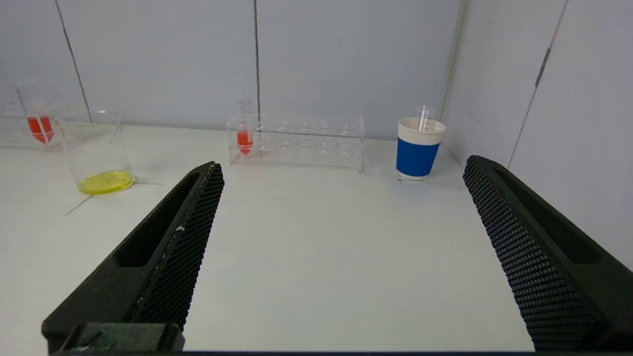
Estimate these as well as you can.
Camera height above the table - 25 centimetres
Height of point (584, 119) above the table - 16 centimetres
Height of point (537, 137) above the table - 12 centimetres
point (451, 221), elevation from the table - 0 centimetres
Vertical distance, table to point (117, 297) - 19 centimetres
